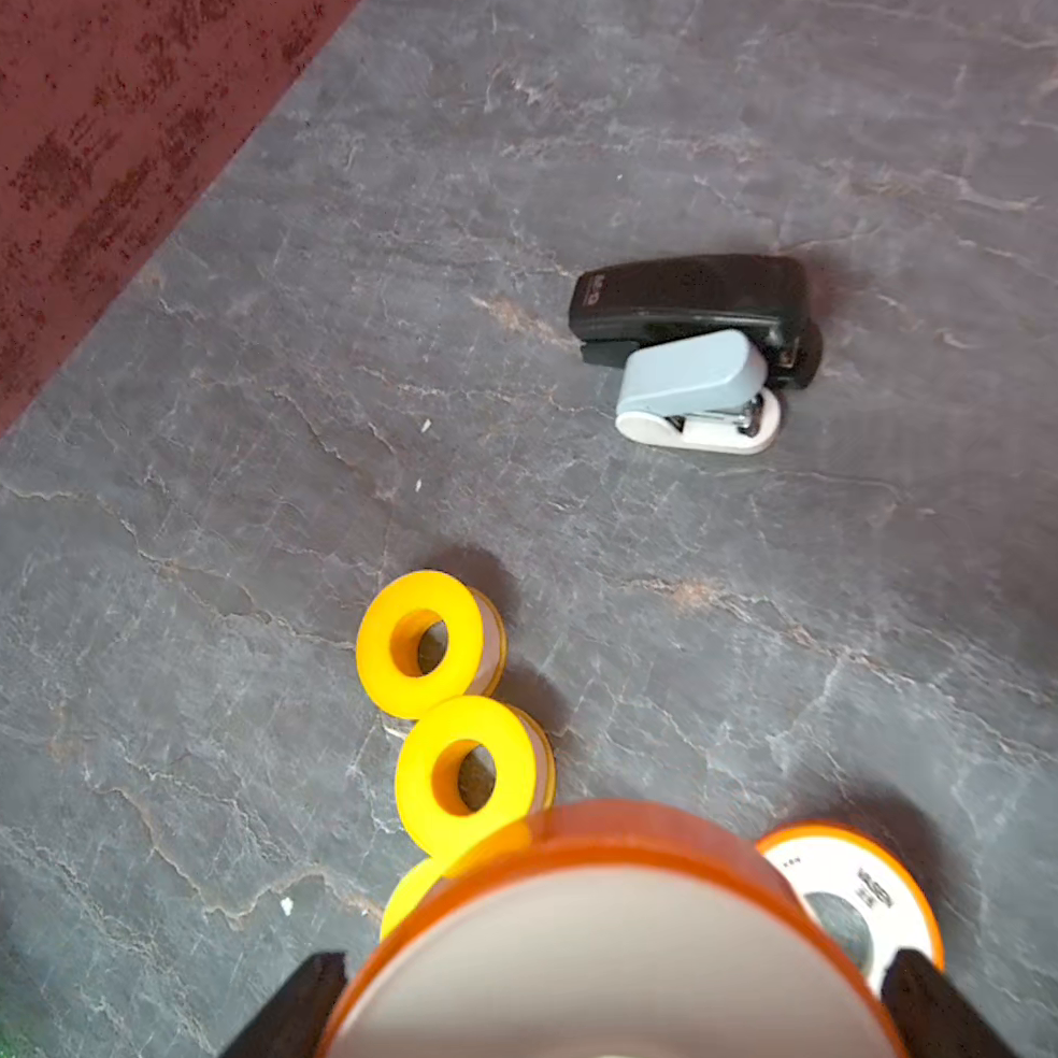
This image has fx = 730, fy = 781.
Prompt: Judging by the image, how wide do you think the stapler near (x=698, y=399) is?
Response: 6.4 centimeters or so.

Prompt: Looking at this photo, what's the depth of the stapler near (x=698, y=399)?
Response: 27.5 centimeters, roughly.

